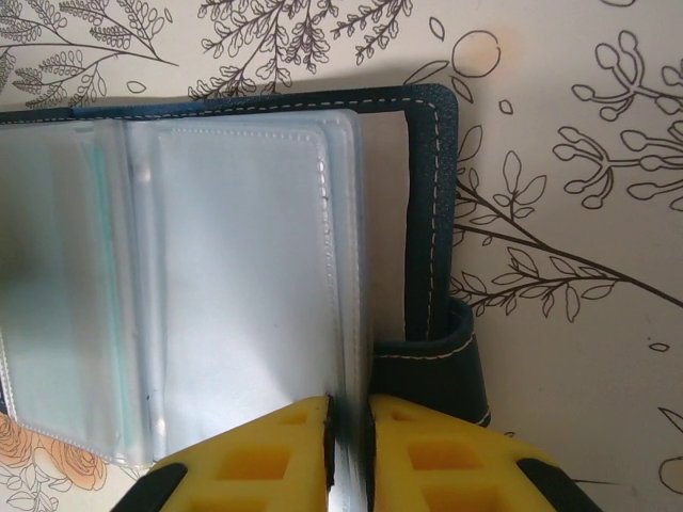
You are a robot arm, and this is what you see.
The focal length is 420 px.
Q: distance camera pixel (317, 69)
A: 9.1 cm
Q: I need to know: is pixel (551, 452) over 13 cm from the camera?
A: no
Q: Give me the depth of pixel (199, 240).
A: 9.6 cm
